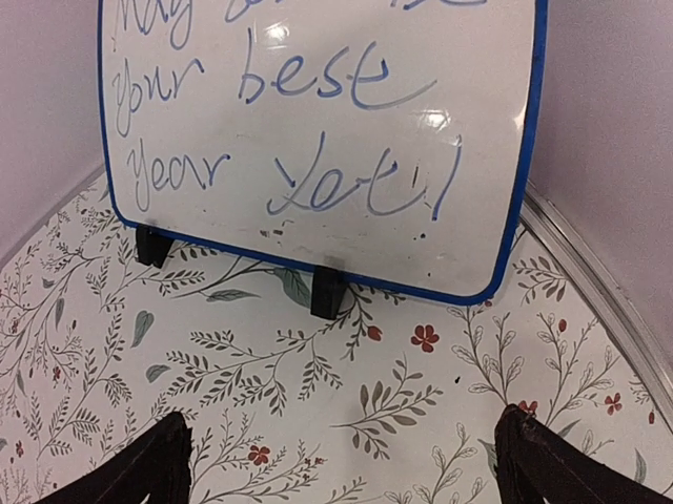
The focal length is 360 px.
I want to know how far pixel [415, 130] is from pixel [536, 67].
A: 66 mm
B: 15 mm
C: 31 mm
A
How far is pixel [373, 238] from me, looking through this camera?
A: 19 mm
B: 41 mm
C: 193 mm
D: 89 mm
C
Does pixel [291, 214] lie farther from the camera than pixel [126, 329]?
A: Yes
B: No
B
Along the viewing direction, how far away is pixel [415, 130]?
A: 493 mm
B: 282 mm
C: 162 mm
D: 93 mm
C
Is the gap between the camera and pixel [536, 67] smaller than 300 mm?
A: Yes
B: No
A
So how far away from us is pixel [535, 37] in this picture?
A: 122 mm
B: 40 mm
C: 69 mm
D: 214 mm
A
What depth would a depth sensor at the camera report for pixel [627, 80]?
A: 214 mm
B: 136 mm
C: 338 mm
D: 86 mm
B
